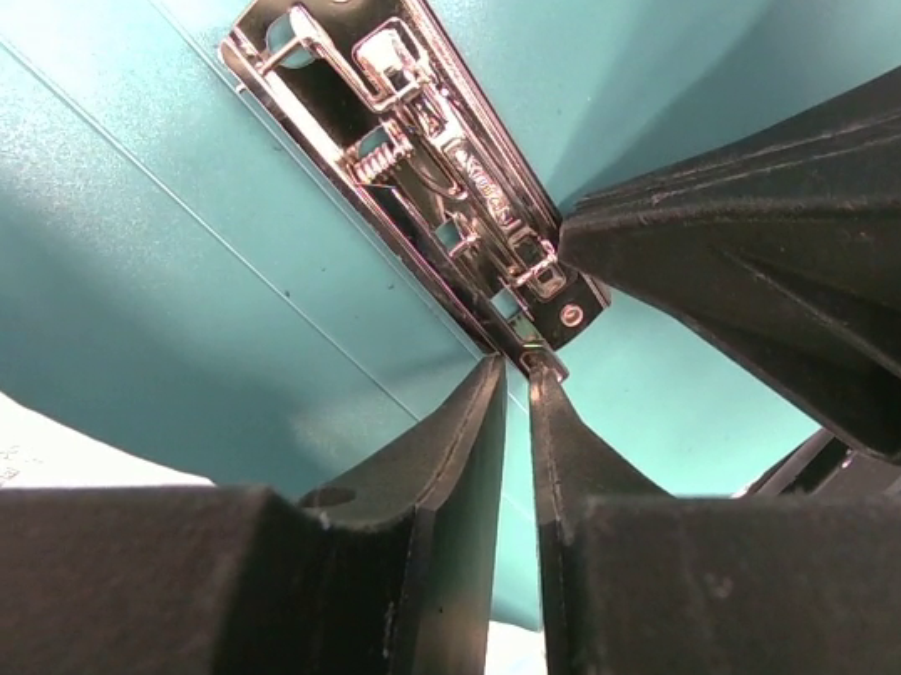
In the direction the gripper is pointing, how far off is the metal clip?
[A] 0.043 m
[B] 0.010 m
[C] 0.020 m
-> C
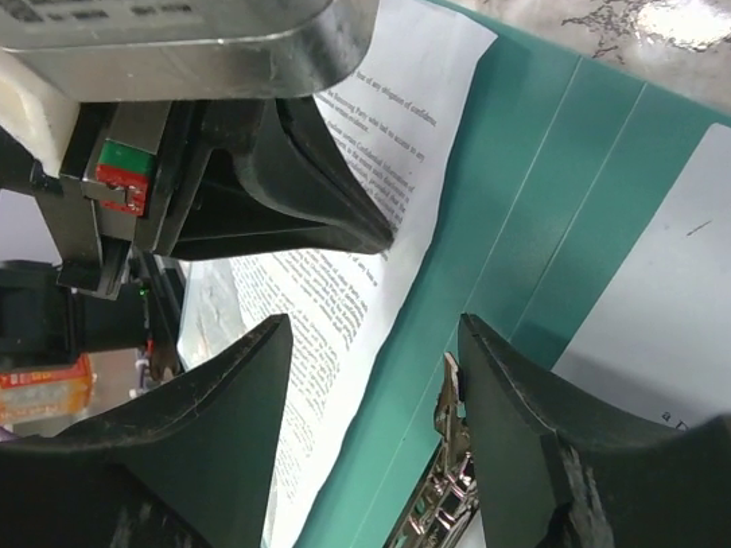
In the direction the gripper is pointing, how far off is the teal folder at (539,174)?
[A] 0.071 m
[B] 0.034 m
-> B
